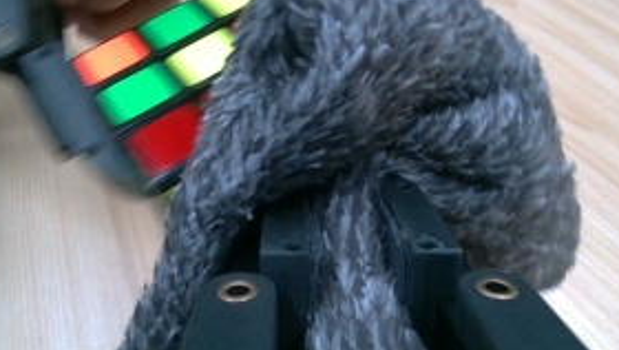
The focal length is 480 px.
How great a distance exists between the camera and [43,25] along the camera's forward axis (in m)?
0.117

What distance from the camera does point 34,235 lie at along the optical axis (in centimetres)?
24.1

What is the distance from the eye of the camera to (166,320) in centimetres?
8.0

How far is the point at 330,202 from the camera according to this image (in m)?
0.082

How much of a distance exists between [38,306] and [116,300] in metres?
0.035

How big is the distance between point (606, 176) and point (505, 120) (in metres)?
0.221

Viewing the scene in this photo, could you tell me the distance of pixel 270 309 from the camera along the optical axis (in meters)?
0.063

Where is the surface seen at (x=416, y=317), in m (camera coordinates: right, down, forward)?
(0.016, 0.022, 0.073)

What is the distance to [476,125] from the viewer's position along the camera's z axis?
84 mm

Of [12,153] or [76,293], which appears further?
[12,153]

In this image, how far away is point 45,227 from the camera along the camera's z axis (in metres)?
0.245

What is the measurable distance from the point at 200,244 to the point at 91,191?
21.1 centimetres

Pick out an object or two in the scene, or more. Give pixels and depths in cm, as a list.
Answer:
- cloth [385,100]: 7.6 cm
- cube [151,78]: 11.5 cm

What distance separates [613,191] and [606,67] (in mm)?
117

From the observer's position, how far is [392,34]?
7.3 centimetres

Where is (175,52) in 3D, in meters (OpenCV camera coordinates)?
(-0.033, -0.031, 0.119)

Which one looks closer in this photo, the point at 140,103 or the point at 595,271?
the point at 140,103

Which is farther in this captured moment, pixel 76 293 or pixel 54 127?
pixel 76 293
